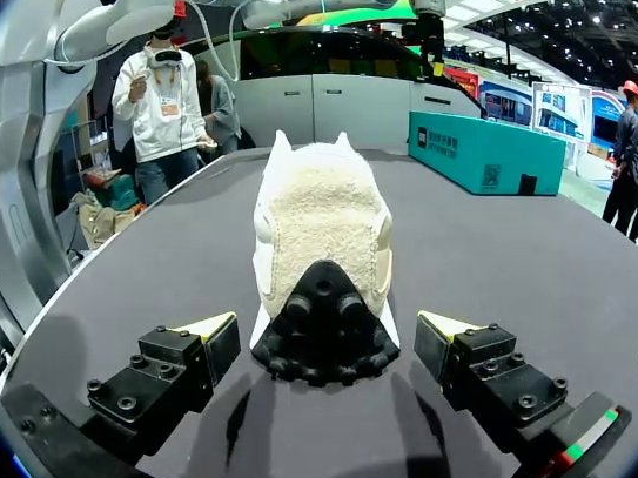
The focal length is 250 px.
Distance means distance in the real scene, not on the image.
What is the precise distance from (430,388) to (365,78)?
2.678m

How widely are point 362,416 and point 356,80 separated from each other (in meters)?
2.665

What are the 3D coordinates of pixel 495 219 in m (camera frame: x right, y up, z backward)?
(0.260, 0.027, -0.300)

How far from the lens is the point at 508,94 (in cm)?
365.1

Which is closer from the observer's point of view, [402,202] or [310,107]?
[402,202]

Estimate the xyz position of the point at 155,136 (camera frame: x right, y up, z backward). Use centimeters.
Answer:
(-78.3, 47.4, -92.6)

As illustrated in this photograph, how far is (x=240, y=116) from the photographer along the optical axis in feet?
7.444

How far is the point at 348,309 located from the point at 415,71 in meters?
3.008

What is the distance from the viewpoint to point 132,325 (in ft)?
0.522

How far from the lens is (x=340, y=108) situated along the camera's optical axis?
2.266 meters

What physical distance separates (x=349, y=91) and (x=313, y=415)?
2.627m

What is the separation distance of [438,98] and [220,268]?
2.938 m

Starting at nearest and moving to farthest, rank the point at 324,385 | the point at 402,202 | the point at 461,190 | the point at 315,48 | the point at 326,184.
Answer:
the point at 326,184 < the point at 324,385 < the point at 402,202 < the point at 461,190 < the point at 315,48

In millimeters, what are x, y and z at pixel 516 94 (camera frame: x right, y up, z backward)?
(4524, 3276, -3617)

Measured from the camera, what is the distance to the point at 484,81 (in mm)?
3614

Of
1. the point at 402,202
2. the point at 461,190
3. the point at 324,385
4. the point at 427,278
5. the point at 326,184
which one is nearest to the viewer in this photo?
the point at 326,184

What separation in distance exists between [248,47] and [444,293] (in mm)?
2912

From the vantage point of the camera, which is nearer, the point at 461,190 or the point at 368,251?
the point at 368,251

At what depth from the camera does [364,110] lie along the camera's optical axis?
2287mm

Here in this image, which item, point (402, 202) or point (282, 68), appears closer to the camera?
point (402, 202)

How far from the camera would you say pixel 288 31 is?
1953 millimetres

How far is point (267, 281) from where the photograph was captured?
4.13 inches

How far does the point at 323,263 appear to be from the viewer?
0.092 meters
